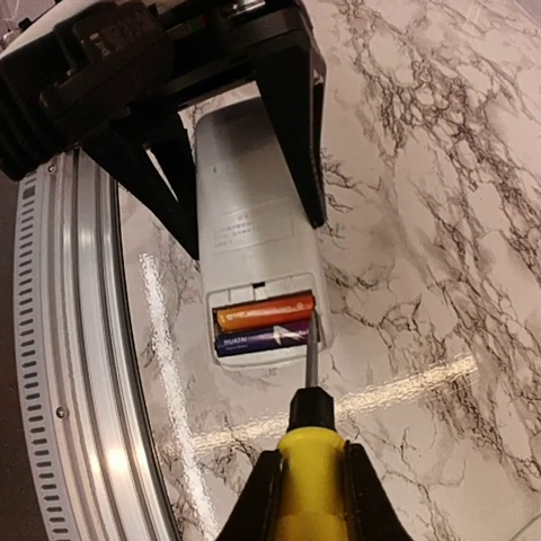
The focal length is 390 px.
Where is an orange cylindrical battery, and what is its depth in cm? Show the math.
Position in the image: (269, 312)
Edges: (217, 322), (313, 305)
Size in pixels = sqrt((313 - 217)^2 + (322 - 305)^2) = 97 px
Real size ≈ 4.2 cm
Depth = focal length * real size / size in pixels = 390 * 4.2 / 97 = 16.9 cm
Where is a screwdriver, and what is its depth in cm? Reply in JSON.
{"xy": [312, 513], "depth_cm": 7.2}
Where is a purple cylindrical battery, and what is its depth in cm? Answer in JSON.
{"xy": [287, 335], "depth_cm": 15.6}
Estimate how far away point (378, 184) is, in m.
0.37
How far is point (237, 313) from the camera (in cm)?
16.1
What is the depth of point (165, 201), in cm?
16.1
